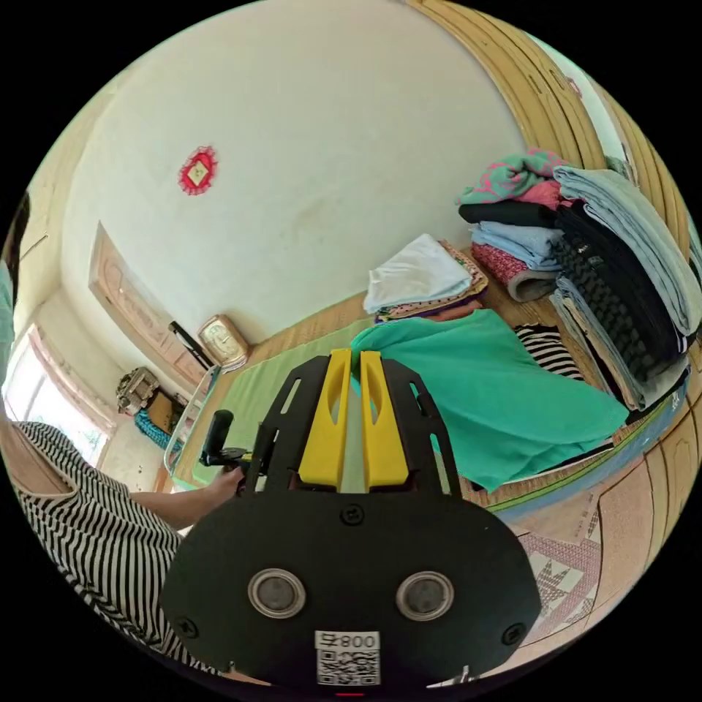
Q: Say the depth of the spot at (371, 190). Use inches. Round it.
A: Estimated at 31in.
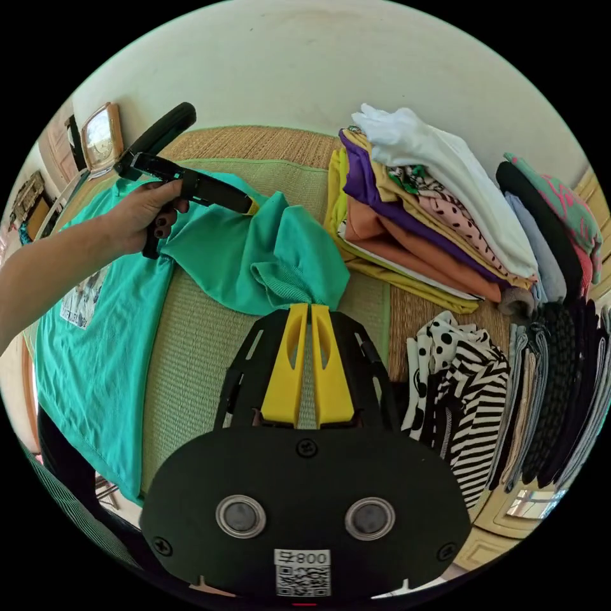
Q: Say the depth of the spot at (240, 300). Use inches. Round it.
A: Estimated at 9in.
